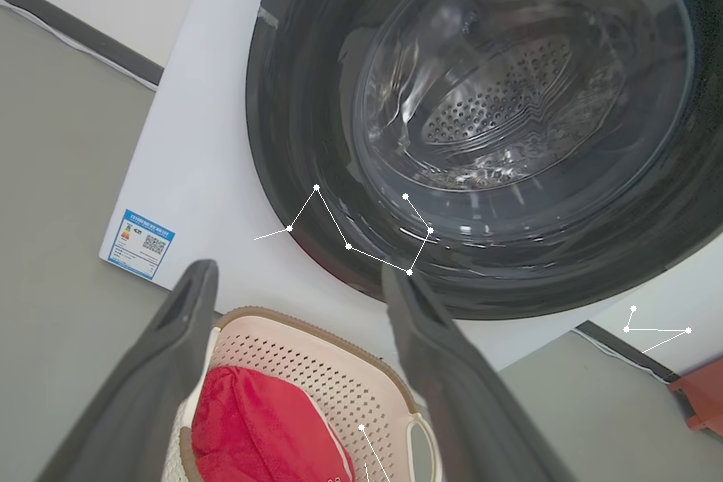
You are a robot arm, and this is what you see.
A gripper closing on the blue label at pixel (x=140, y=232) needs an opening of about 72 mm.
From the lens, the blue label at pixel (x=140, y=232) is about 562 mm away.
